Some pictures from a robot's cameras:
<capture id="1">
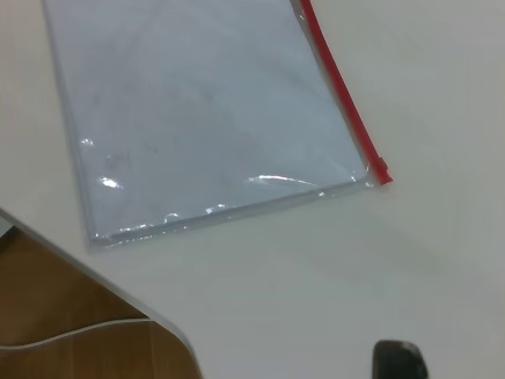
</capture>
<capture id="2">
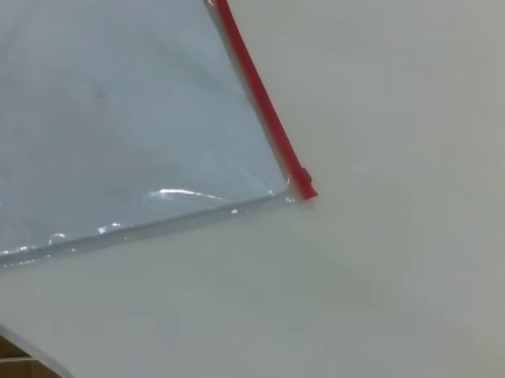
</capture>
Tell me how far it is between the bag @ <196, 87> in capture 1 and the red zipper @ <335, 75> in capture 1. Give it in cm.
12.2
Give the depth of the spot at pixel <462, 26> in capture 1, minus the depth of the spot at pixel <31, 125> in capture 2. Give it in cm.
8.7
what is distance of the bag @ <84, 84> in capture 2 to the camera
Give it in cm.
59.7
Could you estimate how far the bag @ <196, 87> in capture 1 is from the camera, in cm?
60.5
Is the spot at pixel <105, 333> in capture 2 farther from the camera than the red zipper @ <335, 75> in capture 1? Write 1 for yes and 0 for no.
0
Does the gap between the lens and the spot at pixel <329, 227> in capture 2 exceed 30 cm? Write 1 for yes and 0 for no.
1
